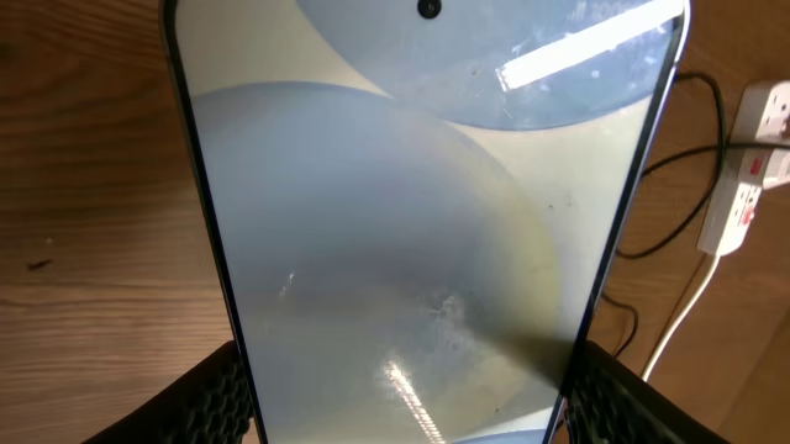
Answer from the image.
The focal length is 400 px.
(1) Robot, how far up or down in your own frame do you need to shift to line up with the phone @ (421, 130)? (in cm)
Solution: 5.7 centimetres up
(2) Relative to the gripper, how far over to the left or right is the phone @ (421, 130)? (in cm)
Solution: 0.5 centimetres right
